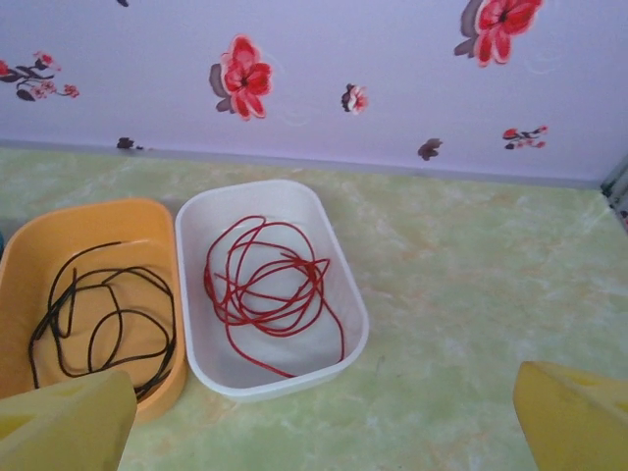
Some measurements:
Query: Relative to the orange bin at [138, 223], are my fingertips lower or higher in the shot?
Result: lower
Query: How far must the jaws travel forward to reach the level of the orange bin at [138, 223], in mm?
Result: around 348 millimetres
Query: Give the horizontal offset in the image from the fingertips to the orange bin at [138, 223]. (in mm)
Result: 214 millimetres to the left
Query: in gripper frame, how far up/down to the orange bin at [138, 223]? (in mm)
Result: 103 millimetres down
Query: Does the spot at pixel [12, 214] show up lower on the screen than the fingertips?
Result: no
